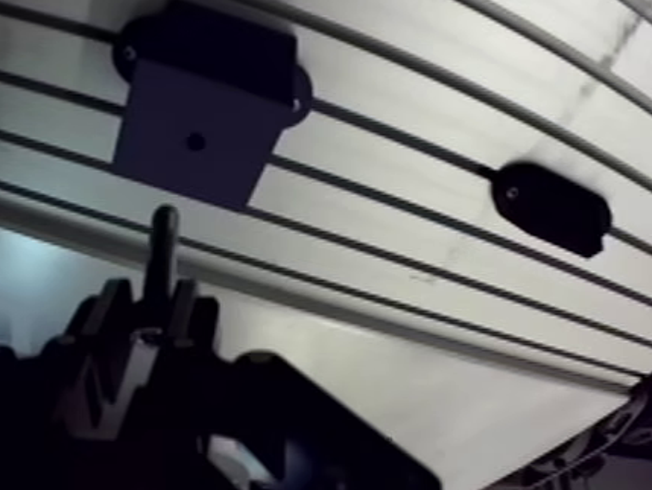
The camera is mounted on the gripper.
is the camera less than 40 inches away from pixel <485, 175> Yes
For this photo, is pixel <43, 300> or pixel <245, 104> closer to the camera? Pixel <245, 104>
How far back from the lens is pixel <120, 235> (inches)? Approximately 16.7 inches
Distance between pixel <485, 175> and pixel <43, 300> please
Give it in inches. Approximately 14.8 inches
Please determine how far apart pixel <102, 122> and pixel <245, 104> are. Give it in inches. Approximately 5.5 inches
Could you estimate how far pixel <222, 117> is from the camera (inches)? Approximately 10.4 inches
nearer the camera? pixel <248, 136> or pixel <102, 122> Pixel <248, 136>
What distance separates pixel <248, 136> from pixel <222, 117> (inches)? Approximately 0.6 inches
